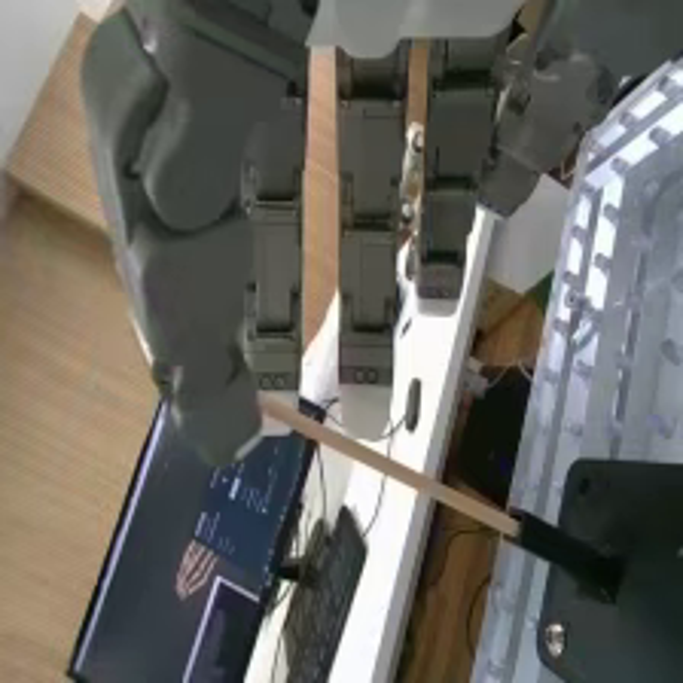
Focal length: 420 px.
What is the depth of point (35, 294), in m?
2.323
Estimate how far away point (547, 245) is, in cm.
65.9
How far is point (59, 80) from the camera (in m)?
2.291
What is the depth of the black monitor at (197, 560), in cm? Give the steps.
Actual size ≈ 31.9 cm
Edges: (117, 533), (273, 586)
Apparent size = √((273 − 117)² + (586 − 533)²) = 165 px
Depth = focal length × actual size / apparent size = 420 × 31.9 / 165 = 81.2 cm
